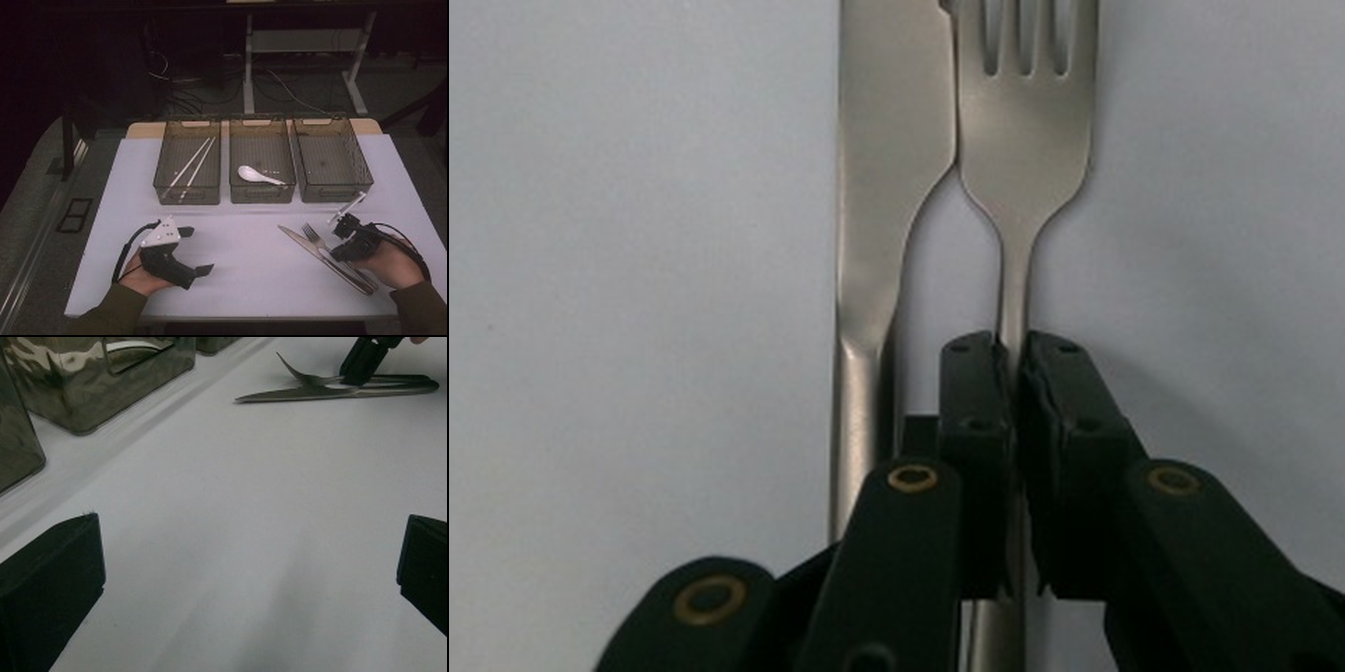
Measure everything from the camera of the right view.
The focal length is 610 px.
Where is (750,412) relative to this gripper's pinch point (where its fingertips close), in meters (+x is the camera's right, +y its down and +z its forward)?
(-0.044, 0.005, 0.001)

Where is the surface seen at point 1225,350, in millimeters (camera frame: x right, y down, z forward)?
(56, 3, 99)

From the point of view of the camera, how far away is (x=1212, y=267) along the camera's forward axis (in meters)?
0.10

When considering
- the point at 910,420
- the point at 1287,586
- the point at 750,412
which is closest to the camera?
the point at 1287,586

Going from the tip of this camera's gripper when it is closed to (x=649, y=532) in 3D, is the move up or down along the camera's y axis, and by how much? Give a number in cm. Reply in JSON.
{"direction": "down", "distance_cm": 2.8}

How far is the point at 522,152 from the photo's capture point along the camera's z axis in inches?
4.59

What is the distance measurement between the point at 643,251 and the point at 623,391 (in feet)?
0.09

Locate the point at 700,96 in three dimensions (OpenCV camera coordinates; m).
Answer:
(-0.035, -0.043, 0.112)

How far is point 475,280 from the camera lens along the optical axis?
119 mm

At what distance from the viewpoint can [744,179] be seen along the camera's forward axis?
0.11 meters

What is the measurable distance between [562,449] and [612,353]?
0.067ft

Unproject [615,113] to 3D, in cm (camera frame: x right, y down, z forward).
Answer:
(-5.1, -4.0, 11.4)

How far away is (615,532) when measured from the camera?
116mm

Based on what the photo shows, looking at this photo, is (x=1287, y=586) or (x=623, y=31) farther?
(x=623, y=31)

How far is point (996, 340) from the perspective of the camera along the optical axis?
9.6 centimetres

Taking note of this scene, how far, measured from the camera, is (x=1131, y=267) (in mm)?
101

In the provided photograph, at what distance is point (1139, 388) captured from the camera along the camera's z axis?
102 millimetres

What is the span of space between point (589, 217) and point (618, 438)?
0.134 ft

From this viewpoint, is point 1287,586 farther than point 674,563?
No

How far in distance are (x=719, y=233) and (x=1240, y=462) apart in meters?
0.10

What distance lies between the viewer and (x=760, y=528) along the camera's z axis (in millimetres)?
112

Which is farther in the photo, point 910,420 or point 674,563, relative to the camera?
point 674,563

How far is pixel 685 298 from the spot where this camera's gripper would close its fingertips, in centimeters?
5.8

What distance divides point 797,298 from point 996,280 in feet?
0.12

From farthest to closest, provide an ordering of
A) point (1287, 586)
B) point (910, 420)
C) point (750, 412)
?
point (750, 412), point (910, 420), point (1287, 586)

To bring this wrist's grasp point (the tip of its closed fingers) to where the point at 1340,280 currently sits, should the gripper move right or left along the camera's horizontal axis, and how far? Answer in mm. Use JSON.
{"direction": "right", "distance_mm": 57}

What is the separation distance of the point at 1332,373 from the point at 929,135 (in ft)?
0.26
